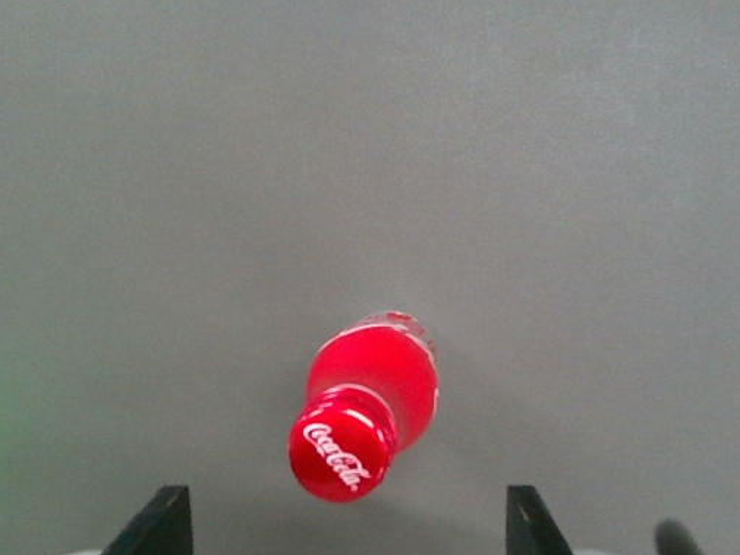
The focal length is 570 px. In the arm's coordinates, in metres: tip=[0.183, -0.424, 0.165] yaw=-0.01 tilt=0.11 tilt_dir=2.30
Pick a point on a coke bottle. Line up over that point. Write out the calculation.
Coke bottle: at (359, 421)
Spot straight below the gripper: (386, 381)
Offset right in the picture ≈ 0.008 m, after correcting for the viewing angle (in raw pixels, the point is left of the landing spot)
Offset up in the picture ≈ 0.027 m, after correcting for the viewing angle (in raw pixels, the point is below the landing spot)
Picture right, in the arm's axes = (cos(yaw), sin(yaw)) = (cos(-0.01), sin(-0.01)) = (1.000, -0.010)
Picture up, in the arm's axes = (-sin(yaw), cos(yaw)) = (0.010, 1.000)
Move = offset right × picture right + offset up × picture up = 0.008 × (1.000, -0.010) + 0.027 × (0.010, 1.000) = (0.008, 0.027) m
New position = tip + move = (0.183, -0.424) + (0.008, 0.027) = (0.191, -0.397) m
Distance to move = √(0.008² + 0.027²) = 0.028 m
Already lined up (within 0.02 m)? 0.028 ≥ 0.02, so no
